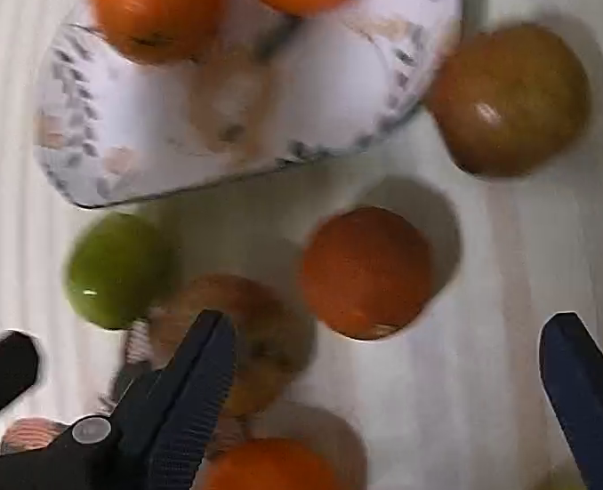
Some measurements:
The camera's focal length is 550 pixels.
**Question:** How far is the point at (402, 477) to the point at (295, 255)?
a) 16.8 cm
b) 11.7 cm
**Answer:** b

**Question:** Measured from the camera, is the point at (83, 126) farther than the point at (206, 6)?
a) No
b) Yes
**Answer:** b

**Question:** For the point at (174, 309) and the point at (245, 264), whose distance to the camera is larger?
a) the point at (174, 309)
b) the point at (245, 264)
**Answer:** b

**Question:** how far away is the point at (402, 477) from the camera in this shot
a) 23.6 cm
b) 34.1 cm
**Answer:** a

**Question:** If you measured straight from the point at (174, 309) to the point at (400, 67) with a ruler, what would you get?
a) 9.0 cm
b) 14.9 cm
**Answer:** b

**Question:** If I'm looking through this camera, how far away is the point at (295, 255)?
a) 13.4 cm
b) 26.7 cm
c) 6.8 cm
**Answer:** b

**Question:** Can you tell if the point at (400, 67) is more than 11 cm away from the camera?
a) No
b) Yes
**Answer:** b

